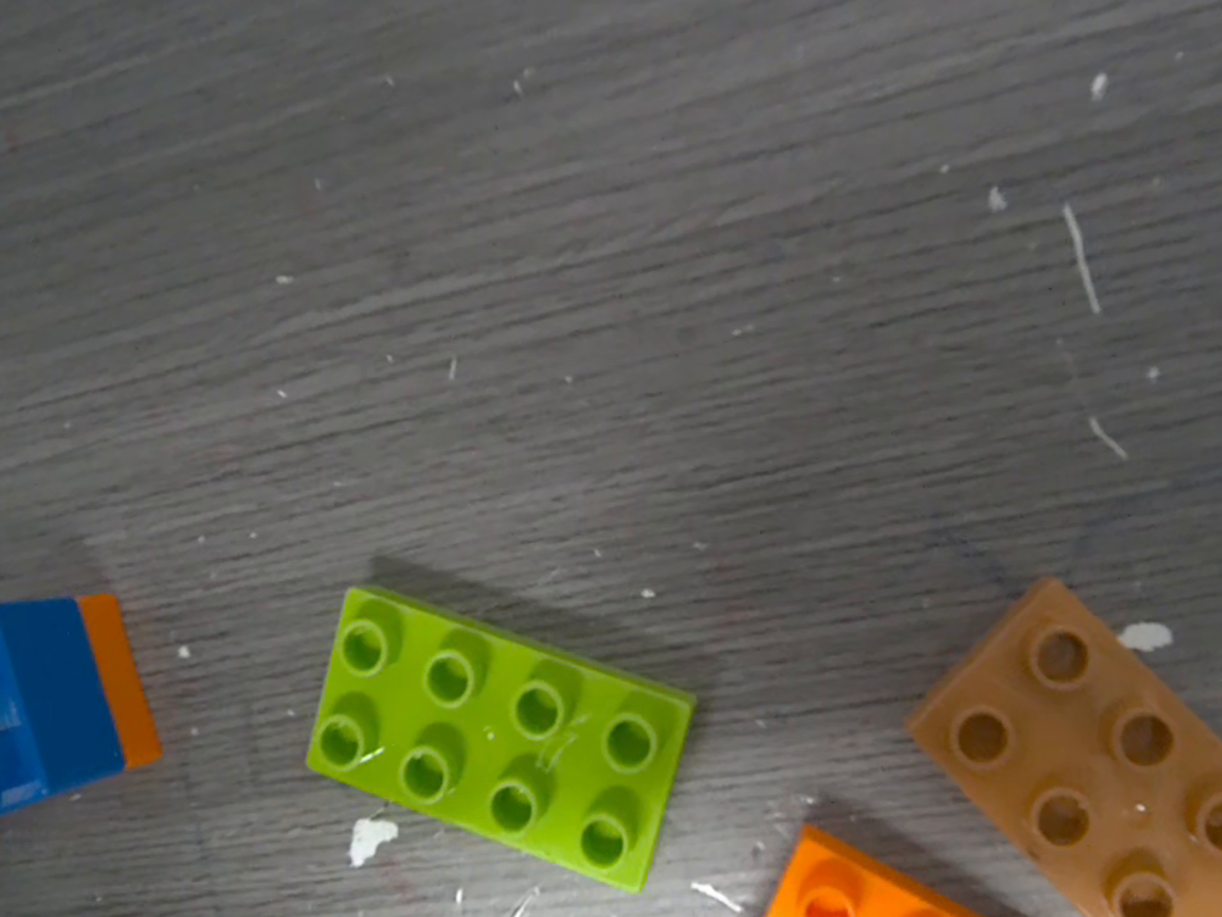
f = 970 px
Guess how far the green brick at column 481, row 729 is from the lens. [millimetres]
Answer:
162
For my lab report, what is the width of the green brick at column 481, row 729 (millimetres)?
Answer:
31
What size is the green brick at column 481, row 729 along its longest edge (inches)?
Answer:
2.4
